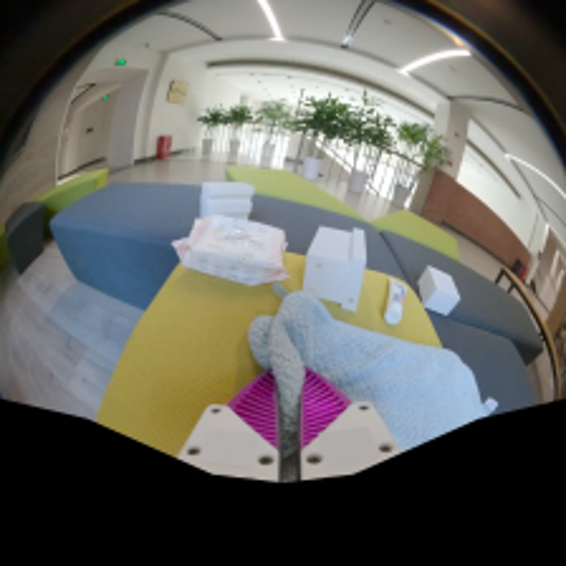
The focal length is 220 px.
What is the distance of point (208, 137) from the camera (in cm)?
493.7

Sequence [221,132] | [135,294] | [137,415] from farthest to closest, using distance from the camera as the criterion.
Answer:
[221,132] > [135,294] > [137,415]

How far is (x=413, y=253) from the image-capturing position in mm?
666

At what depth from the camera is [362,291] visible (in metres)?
0.33

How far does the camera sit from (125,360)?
176 millimetres

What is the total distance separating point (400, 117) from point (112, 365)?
6.45m

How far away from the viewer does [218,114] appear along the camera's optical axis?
457.7cm

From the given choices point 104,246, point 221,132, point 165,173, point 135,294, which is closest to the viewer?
point 104,246

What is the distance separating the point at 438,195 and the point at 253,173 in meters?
4.31

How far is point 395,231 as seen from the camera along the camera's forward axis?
2.865ft

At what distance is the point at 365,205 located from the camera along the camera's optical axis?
296.5 centimetres

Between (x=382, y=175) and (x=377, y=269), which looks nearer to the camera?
(x=377, y=269)

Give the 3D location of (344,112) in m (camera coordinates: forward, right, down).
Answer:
(2.845, 1.063, -2.941)

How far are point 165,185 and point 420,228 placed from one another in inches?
52.25

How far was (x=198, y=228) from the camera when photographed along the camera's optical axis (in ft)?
1.02

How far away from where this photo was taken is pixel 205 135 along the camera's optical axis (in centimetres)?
506.1

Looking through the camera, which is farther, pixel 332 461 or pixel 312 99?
pixel 312 99

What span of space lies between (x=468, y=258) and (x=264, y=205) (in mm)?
3492

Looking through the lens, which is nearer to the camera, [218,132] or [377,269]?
[377,269]

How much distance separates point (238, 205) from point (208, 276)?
0.23 m

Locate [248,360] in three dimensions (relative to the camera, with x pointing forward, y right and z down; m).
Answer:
(0.212, -0.035, 0.078)

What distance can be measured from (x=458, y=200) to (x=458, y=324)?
5037 millimetres

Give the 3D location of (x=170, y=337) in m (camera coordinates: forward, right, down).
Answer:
(0.213, -0.123, 0.060)
